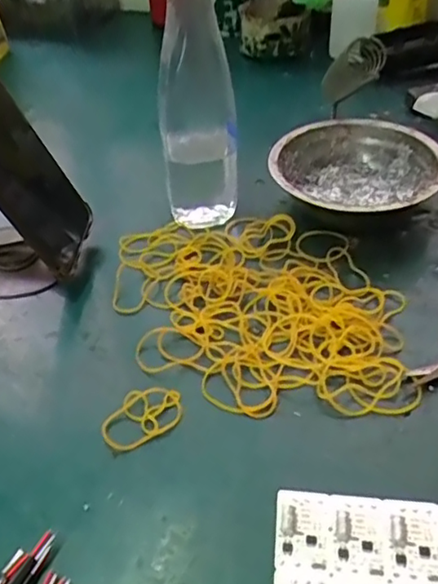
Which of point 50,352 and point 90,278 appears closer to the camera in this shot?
point 50,352

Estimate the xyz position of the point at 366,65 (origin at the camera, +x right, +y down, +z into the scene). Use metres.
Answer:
(0.105, -0.161, 0.434)

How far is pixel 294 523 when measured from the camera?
0.935 ft

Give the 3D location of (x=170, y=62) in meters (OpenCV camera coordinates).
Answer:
(-0.032, -0.150, 0.390)

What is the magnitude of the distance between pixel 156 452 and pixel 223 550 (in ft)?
0.217

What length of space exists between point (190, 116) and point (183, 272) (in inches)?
4.55

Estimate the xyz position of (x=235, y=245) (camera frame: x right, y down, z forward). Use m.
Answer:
(0.012, -0.035, 0.442)

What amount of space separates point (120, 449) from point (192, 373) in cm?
6.7

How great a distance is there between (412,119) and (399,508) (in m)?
0.367

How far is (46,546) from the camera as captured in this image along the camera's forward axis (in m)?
0.275

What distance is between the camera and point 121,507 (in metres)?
0.297

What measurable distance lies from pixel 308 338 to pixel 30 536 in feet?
0.639

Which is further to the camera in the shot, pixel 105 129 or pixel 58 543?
pixel 105 129

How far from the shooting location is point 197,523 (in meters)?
0.291

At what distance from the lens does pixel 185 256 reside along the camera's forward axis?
1.405 ft

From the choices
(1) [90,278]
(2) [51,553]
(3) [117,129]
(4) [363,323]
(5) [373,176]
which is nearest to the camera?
(2) [51,553]

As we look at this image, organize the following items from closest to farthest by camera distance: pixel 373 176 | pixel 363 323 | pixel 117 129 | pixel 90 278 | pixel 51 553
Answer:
1. pixel 51 553
2. pixel 363 323
3. pixel 90 278
4. pixel 373 176
5. pixel 117 129

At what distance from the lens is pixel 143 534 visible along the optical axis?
288 mm

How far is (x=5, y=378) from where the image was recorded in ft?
1.191

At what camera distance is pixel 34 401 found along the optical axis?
35.0cm

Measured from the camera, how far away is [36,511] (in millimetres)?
297

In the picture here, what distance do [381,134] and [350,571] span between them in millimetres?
328
